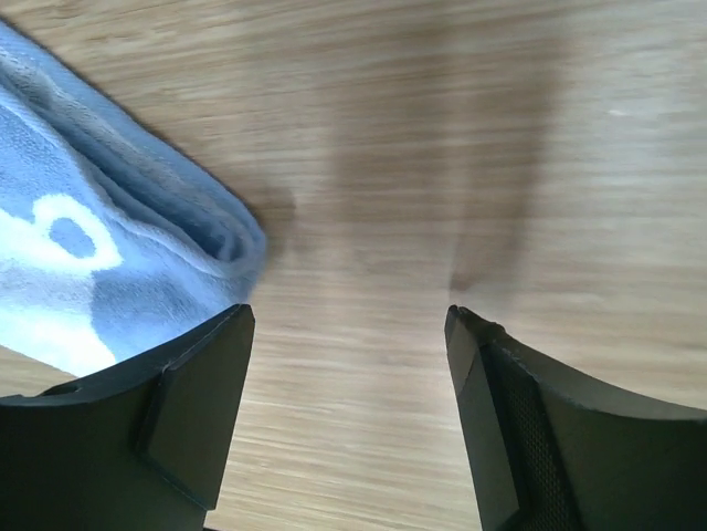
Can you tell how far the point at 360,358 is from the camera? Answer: 0.186 metres
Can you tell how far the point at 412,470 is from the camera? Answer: 0.222 metres
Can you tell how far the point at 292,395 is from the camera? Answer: 0.213 metres
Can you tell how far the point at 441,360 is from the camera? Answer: 0.175 metres
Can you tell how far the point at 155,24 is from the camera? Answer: 0.129 metres
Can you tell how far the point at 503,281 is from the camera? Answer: 0.147 metres
